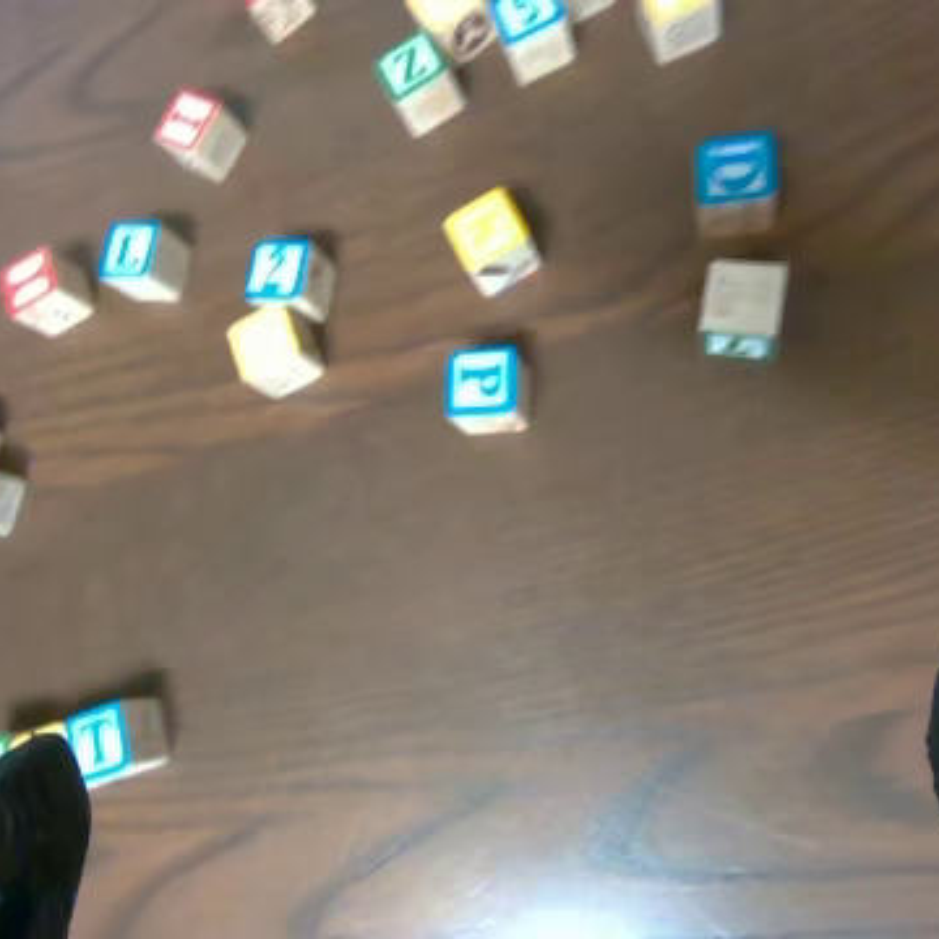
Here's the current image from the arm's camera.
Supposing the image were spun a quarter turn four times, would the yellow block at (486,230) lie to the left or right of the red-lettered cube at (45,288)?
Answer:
right
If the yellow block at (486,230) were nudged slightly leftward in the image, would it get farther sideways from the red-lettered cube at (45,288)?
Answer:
no
